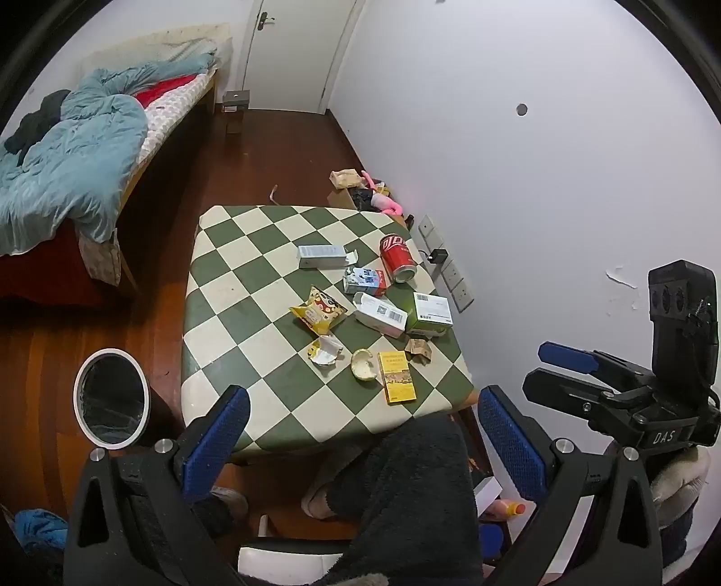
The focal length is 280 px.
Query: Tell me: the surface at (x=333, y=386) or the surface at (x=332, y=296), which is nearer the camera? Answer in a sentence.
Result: Of the surface at (x=333, y=386) and the surface at (x=332, y=296), the one in front from the camera's view is the surface at (x=333, y=386).
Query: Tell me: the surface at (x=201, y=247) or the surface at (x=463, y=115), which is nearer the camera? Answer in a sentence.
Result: Of the surface at (x=201, y=247) and the surface at (x=463, y=115), the one in front from the camera's view is the surface at (x=201, y=247).
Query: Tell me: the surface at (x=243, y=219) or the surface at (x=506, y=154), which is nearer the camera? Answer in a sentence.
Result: Of the surface at (x=243, y=219) and the surface at (x=506, y=154), the one in front from the camera's view is the surface at (x=243, y=219).
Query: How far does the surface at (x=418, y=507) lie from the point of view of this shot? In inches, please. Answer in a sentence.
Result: The camera is separated from the surface at (x=418, y=507) by 12.9 in.
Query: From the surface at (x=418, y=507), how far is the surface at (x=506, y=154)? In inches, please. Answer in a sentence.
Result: The vector from the surface at (x=418, y=507) to the surface at (x=506, y=154) has a length of 37.9 in.
